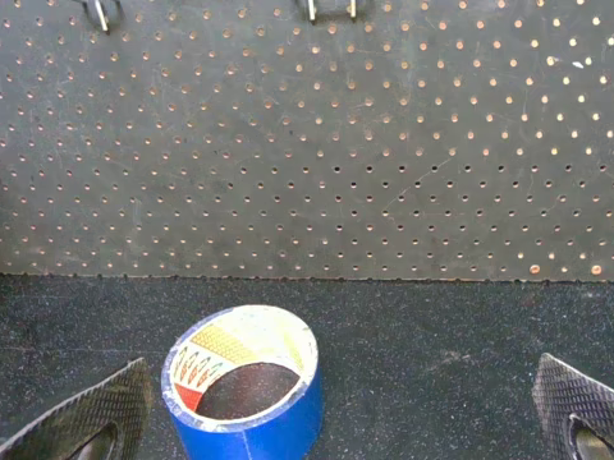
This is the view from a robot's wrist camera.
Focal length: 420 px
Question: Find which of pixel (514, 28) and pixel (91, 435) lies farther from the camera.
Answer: It's pixel (514, 28).

